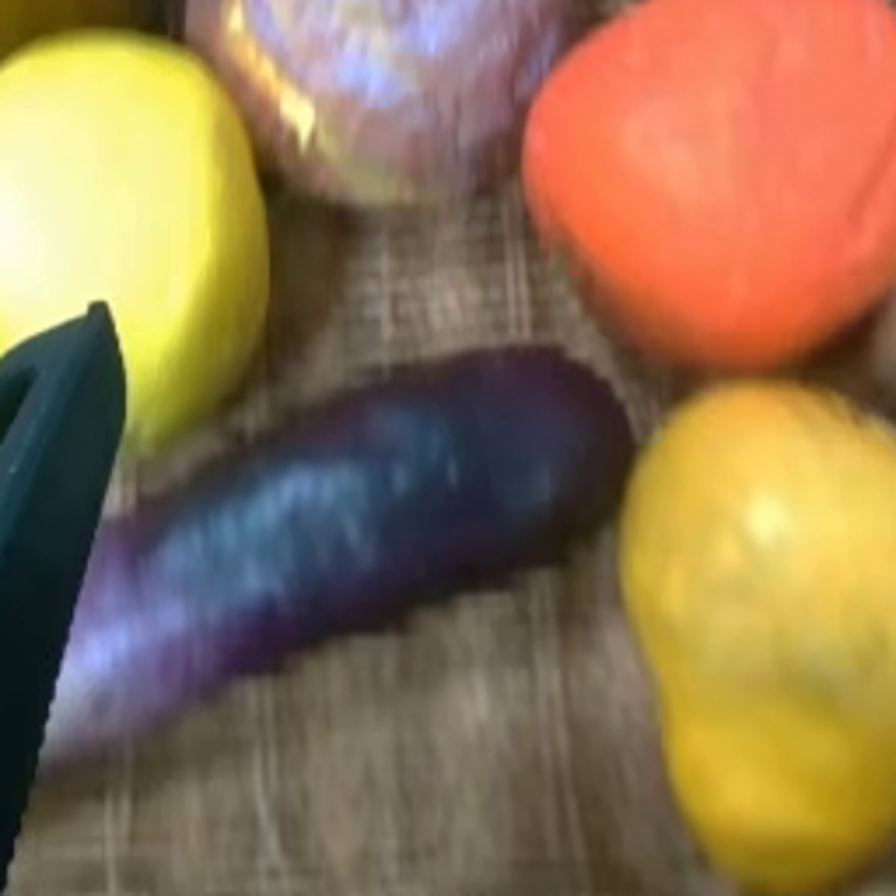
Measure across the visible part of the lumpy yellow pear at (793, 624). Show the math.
True size ≈ 8.2 cm
Endpoints: (706, 388), (880, 858)
Apparent size = √((880 - 706)² + (858 - 388)²) = 501 px
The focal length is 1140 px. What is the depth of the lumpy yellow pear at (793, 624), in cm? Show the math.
Depth = focal length × true size / apparent size = 1140 × 8.2 / 501 = 18.7 cm
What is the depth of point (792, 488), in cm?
17.5
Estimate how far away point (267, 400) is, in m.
0.242
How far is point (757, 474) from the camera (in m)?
0.177
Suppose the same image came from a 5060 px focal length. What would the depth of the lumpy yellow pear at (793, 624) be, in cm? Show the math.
Depth = focal length × true size / apparent size = 5060 × 8.2 / 501 = 82.8 cm
